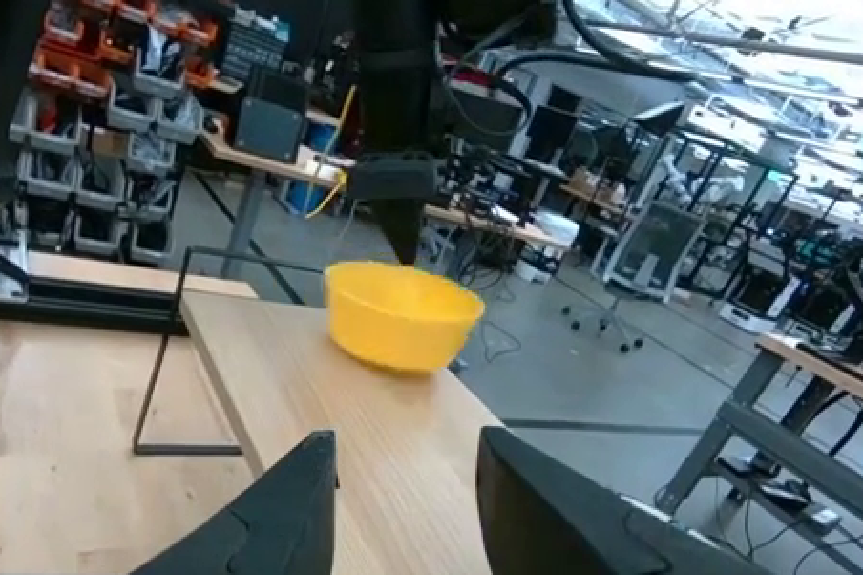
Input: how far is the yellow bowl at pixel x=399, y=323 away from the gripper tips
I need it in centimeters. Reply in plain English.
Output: About 29.4cm.
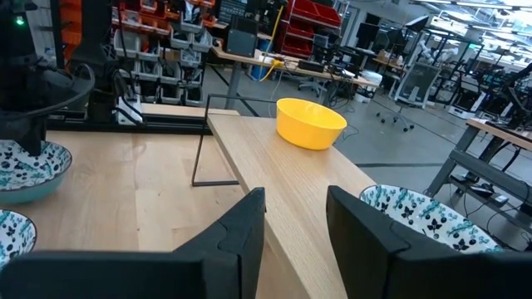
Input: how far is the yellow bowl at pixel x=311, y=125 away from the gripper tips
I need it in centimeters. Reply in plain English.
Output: About 29.3cm.
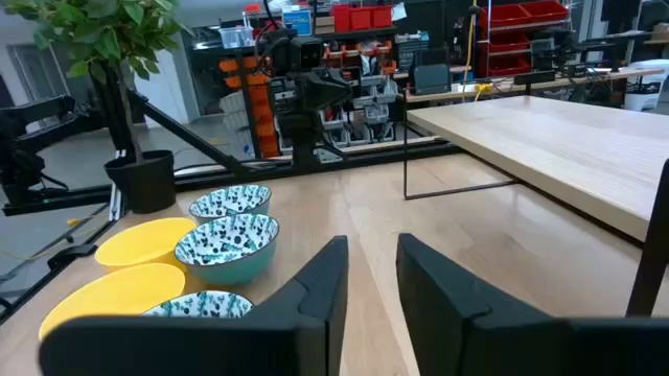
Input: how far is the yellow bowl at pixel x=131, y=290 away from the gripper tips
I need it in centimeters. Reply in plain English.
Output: About 34.6cm.
